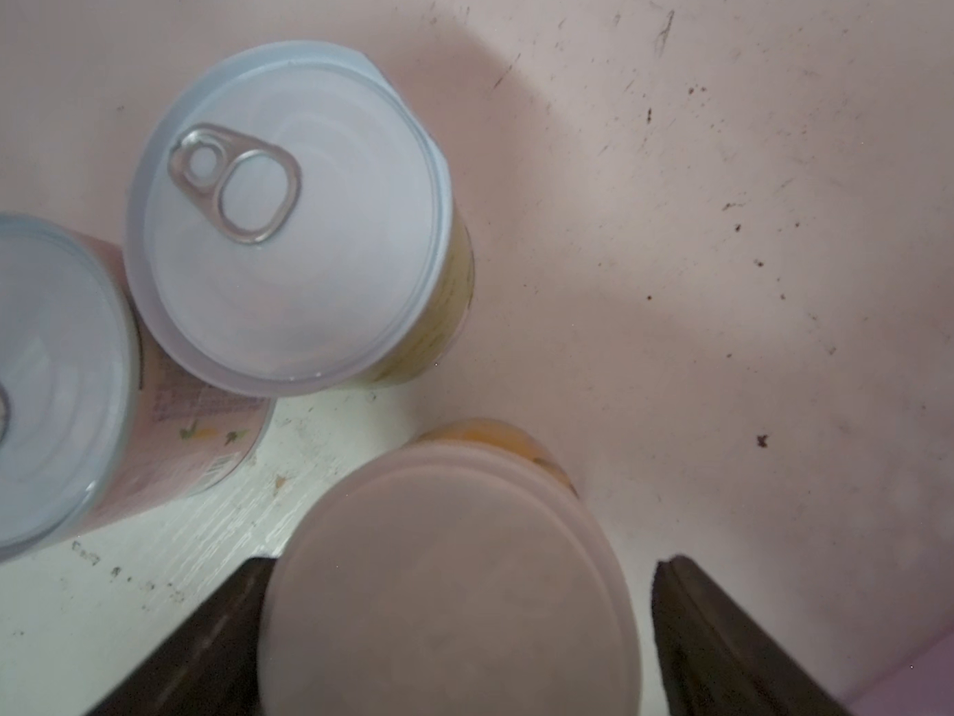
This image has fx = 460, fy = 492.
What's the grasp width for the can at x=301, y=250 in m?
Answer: 0.079 m
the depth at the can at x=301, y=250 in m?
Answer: 0.105 m
